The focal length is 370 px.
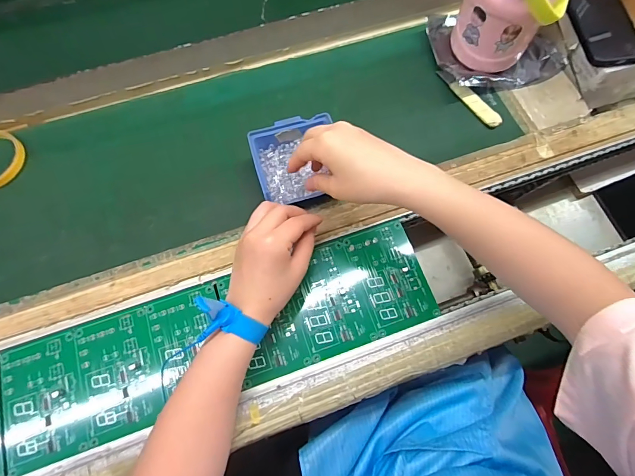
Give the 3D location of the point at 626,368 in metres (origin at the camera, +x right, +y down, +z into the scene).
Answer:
(0.228, 0.096, 0.263)

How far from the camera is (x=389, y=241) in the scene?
0.446m

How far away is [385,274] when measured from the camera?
0.431 meters

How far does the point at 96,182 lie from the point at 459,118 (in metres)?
0.481

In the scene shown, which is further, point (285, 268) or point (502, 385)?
point (502, 385)

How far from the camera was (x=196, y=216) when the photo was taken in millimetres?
462

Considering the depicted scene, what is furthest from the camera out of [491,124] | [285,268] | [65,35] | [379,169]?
[65,35]

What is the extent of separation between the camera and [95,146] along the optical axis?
491 millimetres

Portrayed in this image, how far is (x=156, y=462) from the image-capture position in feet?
1.042

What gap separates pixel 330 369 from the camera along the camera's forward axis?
0.389 metres

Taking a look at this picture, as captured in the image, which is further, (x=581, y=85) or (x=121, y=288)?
(x=581, y=85)

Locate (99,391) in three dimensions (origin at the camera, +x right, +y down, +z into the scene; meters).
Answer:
(-0.229, 0.161, 0.398)

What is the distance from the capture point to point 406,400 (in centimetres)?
50.5

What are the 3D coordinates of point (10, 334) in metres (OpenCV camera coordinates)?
(-0.334, 0.105, 0.416)

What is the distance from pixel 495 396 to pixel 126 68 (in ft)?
2.121

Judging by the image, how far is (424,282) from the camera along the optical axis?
426mm

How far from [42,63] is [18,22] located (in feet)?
0.625

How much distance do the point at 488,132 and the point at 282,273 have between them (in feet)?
1.126

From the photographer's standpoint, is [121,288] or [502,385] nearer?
[121,288]

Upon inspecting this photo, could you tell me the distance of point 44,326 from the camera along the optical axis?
0.417 meters

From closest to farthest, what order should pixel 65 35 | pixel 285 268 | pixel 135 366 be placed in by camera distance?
pixel 285 268, pixel 135 366, pixel 65 35

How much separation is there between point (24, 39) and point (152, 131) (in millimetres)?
1929

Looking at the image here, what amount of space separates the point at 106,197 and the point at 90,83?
14.8 centimetres
